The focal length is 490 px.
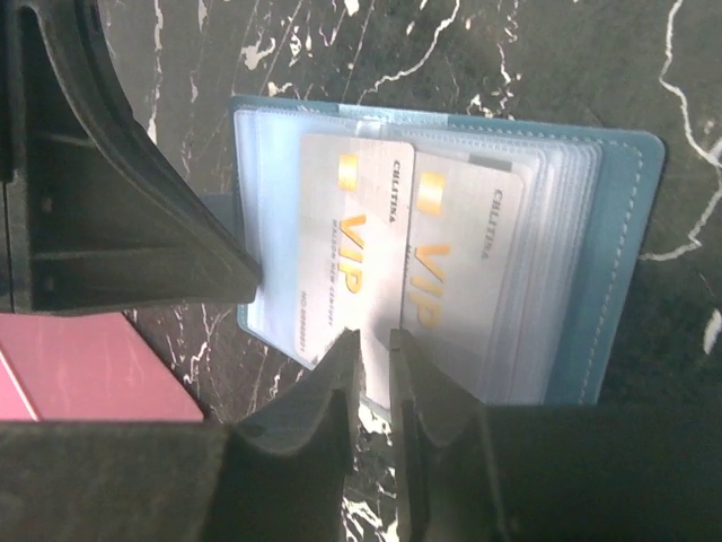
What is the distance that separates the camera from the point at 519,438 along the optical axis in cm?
3.2

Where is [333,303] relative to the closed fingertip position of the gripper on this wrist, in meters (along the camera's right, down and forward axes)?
(-0.008, -0.008, 0.027)

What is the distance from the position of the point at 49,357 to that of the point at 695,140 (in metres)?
0.310

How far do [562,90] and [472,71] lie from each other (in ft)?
0.089

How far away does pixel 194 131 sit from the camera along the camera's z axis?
237 millimetres

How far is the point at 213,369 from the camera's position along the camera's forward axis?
0.264 meters

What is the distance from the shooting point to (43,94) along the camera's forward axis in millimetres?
142

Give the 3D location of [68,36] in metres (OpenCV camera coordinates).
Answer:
(-0.080, -0.064, 0.136)

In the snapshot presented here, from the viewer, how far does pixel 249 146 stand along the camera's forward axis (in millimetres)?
202

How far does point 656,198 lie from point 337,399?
0.285 feet

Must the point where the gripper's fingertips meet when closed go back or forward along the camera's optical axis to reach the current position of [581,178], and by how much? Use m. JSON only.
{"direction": "back", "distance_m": 0.033}

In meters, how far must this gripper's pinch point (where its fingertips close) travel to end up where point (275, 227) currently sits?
0.067

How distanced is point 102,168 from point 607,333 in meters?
0.161

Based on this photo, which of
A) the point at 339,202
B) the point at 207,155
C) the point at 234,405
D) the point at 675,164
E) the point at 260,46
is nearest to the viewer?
the point at 675,164

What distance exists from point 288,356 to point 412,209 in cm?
10.2

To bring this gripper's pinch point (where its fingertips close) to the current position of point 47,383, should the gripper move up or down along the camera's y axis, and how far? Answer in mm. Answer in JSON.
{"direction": "down", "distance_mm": 40}

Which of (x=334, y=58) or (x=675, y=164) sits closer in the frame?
(x=675, y=164)

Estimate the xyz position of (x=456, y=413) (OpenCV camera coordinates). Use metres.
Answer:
(0.016, 0.024, 0.080)

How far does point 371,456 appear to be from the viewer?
19.2 centimetres

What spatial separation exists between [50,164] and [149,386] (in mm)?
161

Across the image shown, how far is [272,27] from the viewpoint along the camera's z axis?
189 mm

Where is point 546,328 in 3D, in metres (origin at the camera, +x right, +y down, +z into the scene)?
(0.050, 0.015, 0.128)

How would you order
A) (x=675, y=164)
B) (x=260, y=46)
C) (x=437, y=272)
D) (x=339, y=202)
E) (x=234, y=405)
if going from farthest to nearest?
1. (x=234, y=405)
2. (x=260, y=46)
3. (x=339, y=202)
4. (x=437, y=272)
5. (x=675, y=164)

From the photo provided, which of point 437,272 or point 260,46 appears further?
point 260,46

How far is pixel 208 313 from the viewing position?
0.845ft

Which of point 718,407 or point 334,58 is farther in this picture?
point 334,58

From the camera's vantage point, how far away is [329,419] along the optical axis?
81 mm
